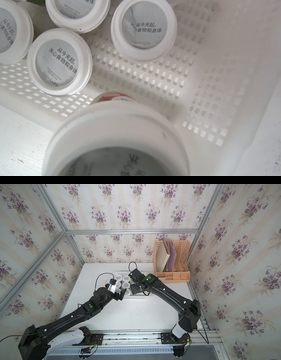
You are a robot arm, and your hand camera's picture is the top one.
What distance separates the white perforated basket seen at 228,60 from the camera? Roughly is fine. Don't use digits.

Two hundred fifty-seven millimetres.

Distance from camera to point 15,146 minus distance to point 71,80: what is it? Roughly is fine. Don't use digits.

Seventy-five millimetres.

From this vantage point, how far off is point 208,33? Roughly is fine. Don't use digits.

Three hundred seven millimetres.

Estimate the distance between the camera and point 143,77. Roughly is fine. Don't use digits.

Three hundred millimetres.

Which is closer to where the photo was taken from, point 81,111 or point 151,83?

Point 81,111.

What's the z-distance of point 275,102 from the camera? Roughly is fine. Don't use digits.

Three hundred seventeen millimetres.

